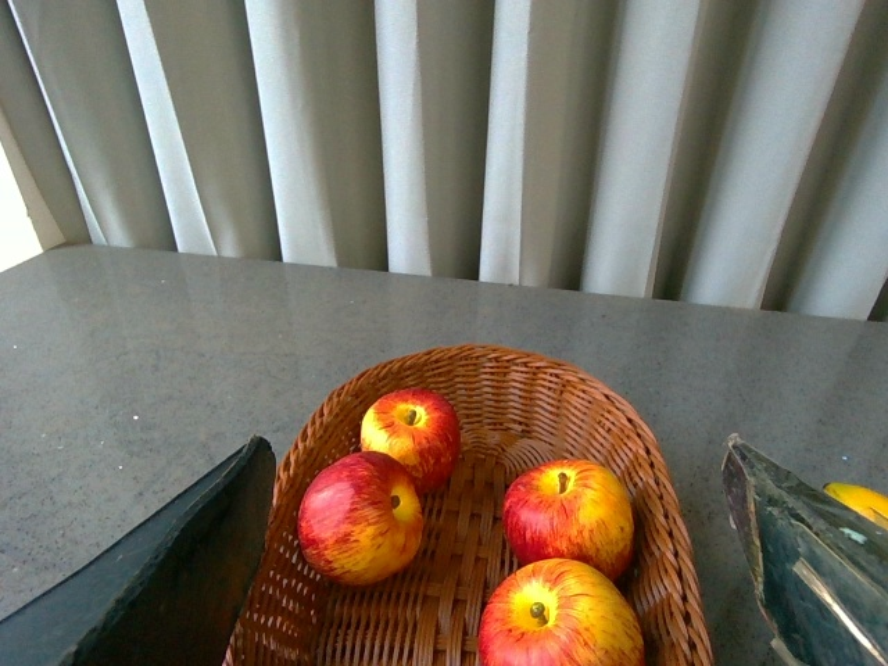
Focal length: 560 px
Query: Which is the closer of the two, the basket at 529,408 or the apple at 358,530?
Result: the apple
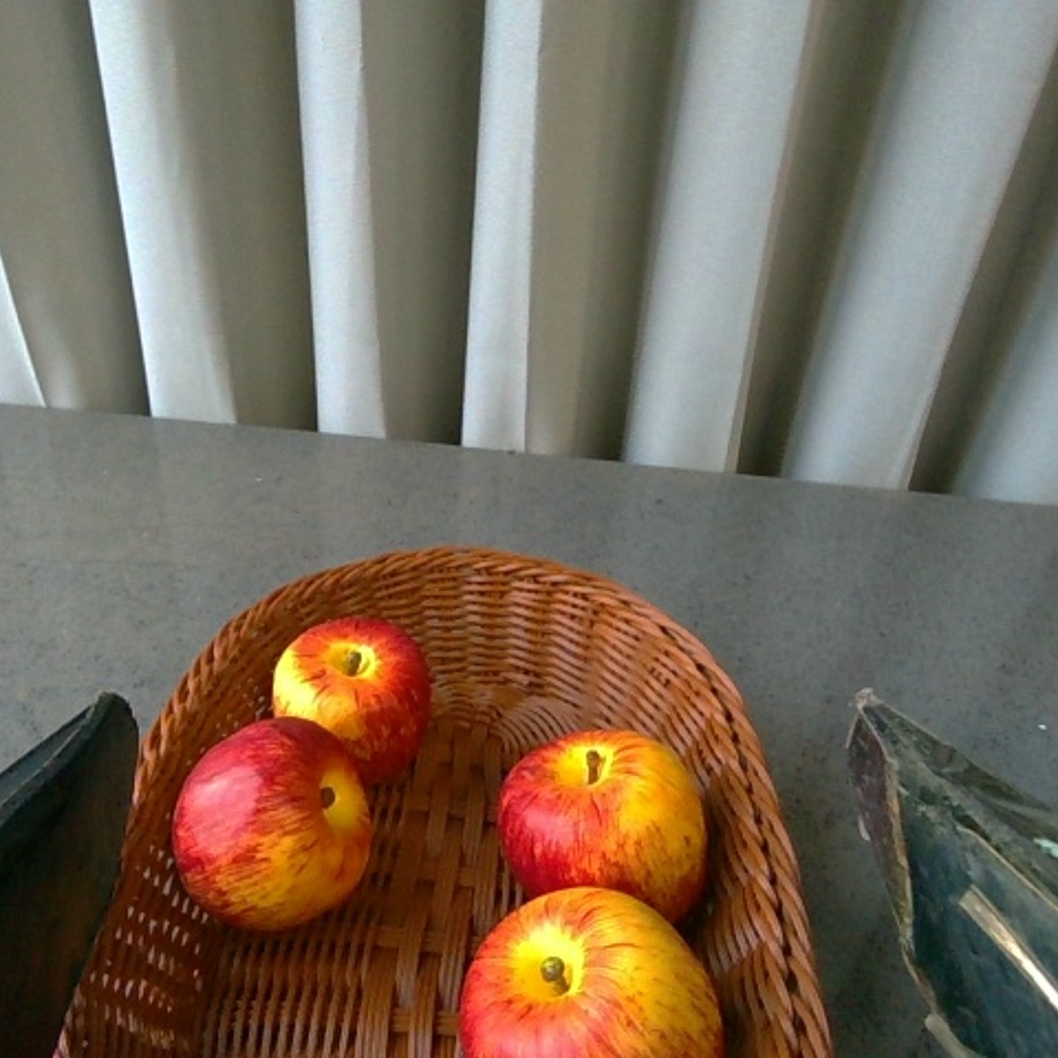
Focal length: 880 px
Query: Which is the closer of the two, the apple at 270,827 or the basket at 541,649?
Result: the apple
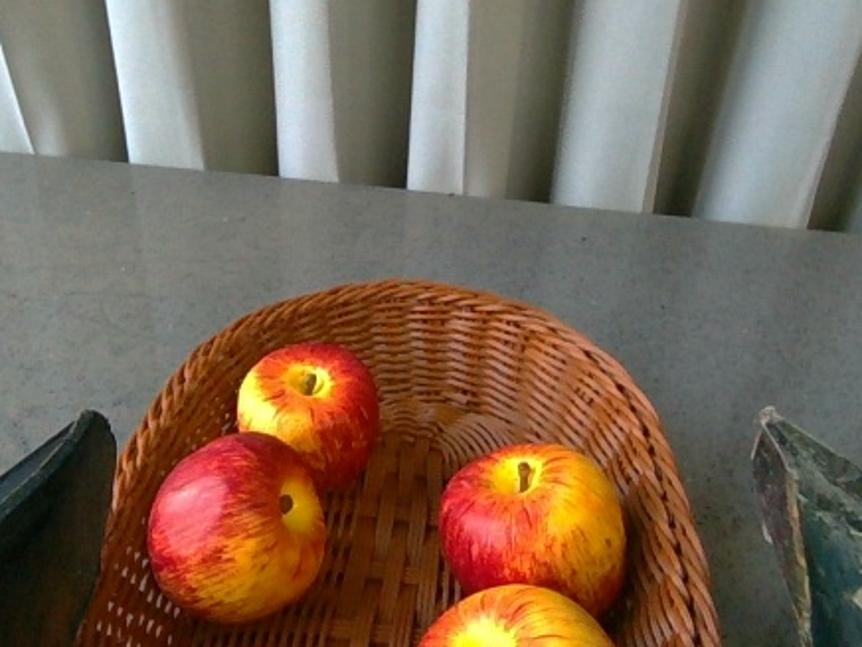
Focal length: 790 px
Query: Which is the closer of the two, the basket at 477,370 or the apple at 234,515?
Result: the apple
